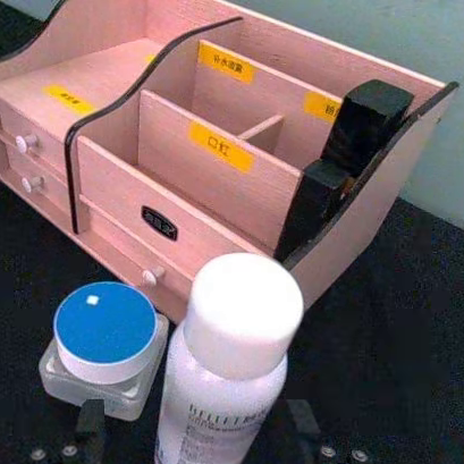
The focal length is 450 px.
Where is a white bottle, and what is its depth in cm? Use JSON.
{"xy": [228, 363], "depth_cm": 14.0}
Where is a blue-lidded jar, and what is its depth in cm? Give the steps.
Location: (106, 329)
Opposite edges: (52, 327), (159, 365)
Size in the image = √((159 - 52)² + (365 - 327)²) = 114 px
Real size ≈ 6.4 cm
Depth = focal length · real size / size in the image = 450 · 6.4 / 114 = 25.3 cm
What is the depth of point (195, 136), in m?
0.292
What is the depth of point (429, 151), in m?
0.401
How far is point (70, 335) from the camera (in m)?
0.227
